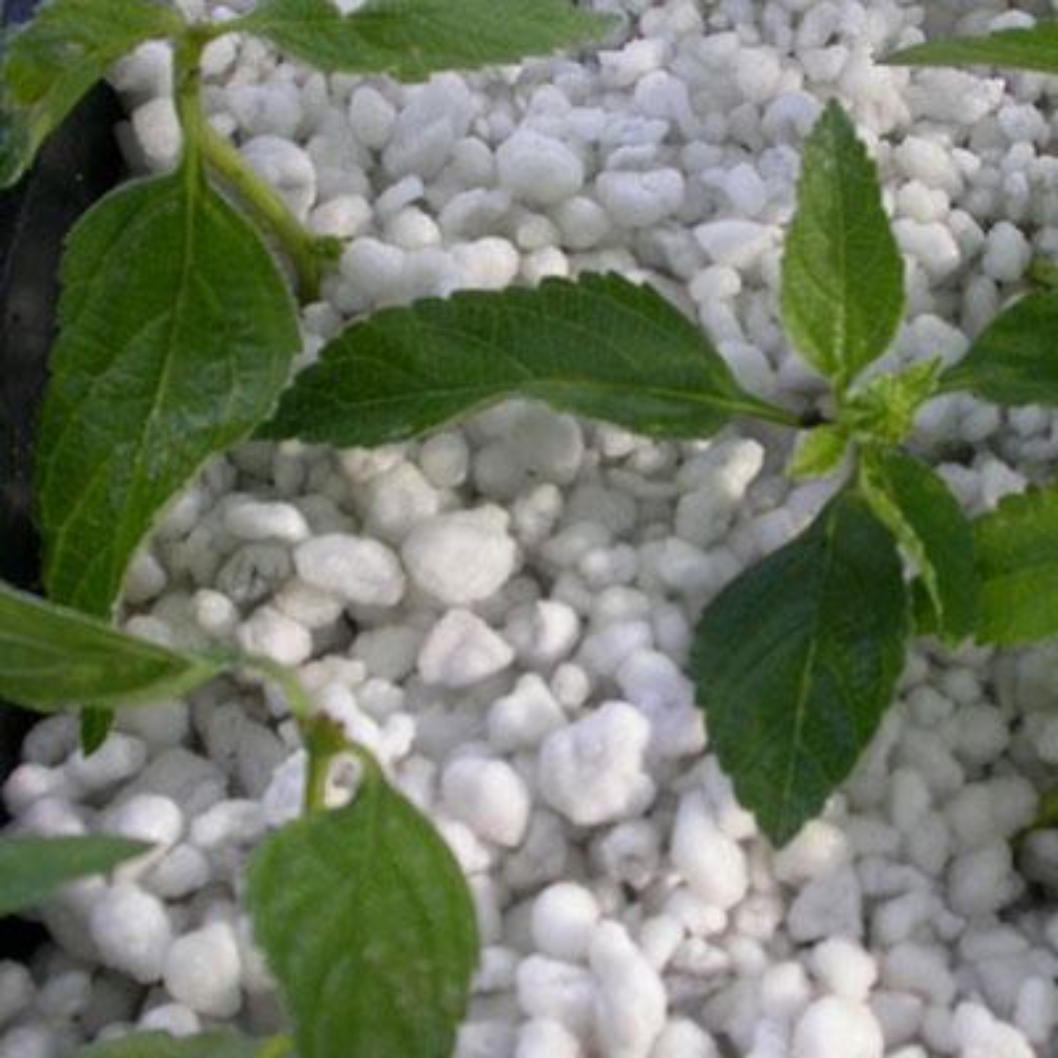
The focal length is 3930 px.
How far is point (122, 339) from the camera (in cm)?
38.8
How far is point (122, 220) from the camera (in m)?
0.39
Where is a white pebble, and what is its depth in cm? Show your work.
Position in the image: (599, 765)
Opposite edges: (562, 813), (638, 712)
Span in pixels = √((638 − 562)² + (813 − 712)²) = 126 px
Actual span ≈ 1.2 cm
Distance = focal length × actual span / span in pixels = 3930 × 1.2 / 126 = 37.4 cm
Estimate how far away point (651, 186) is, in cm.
43.1
